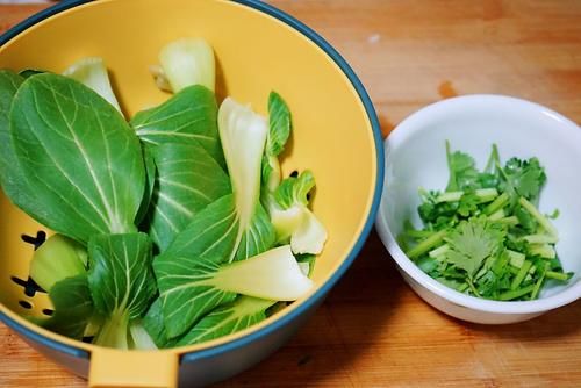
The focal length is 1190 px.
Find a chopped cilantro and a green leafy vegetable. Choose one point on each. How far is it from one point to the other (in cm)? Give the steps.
Chopped cilantro: pixel (487, 230), depth ≈ 65.6 cm
Green leafy vegetable: pixel (76, 158), depth ≈ 61.0 cm
Gap across the image ≈ 22.2 cm
Depth gap = 65.6 - 61.0 = 4.6 cm
Total distance = √(gap across the image² + depth gap²) = √(22.2² + 4.6²) = 22.7 cm
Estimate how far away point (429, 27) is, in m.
0.765
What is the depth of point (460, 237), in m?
0.651
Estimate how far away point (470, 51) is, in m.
0.759
